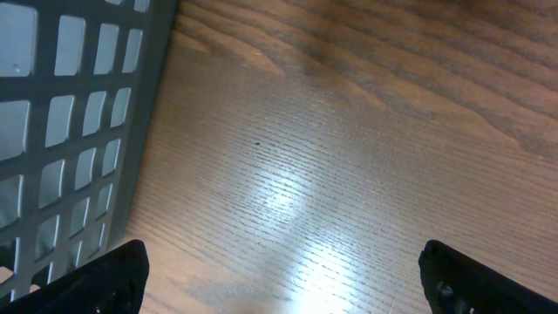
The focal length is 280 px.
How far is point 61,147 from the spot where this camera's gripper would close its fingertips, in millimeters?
126

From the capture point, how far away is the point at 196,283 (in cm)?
27.3

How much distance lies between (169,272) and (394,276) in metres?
0.21

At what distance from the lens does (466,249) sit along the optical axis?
205 mm

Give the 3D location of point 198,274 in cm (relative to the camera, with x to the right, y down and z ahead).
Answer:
(-7.9, 11.1, 26.9)

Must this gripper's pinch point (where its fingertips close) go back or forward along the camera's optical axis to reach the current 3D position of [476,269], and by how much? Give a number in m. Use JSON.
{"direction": "back", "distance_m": 0.024}

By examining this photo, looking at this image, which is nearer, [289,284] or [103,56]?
[103,56]

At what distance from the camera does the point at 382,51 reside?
0.605 feet

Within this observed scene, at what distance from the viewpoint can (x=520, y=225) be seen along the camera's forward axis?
19.3cm

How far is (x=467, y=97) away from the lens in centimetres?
18.0

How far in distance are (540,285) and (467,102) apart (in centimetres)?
14.4

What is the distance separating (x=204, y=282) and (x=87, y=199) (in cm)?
13.6

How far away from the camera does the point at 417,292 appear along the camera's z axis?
0.22 meters

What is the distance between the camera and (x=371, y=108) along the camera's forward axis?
0.641 feet

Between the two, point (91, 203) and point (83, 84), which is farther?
point (91, 203)

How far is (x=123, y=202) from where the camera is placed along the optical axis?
240mm

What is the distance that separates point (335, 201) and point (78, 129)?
172 mm

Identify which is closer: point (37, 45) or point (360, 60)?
point (37, 45)

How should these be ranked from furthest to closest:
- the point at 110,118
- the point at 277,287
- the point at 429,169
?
1. the point at 277,287
2. the point at 429,169
3. the point at 110,118

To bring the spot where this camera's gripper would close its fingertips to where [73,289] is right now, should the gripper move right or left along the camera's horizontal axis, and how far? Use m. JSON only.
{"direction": "left", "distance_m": 0.048}

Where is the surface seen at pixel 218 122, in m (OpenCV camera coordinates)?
(-0.050, -0.028, 0.224)

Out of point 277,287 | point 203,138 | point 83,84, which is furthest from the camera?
point 277,287

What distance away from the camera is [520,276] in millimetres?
202

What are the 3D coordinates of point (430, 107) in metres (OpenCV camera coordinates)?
(0.099, -0.033, 0.187)

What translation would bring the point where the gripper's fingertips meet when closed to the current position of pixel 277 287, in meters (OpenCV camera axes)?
(-0.002, 0.082, 0.157)

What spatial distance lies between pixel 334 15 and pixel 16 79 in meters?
0.17
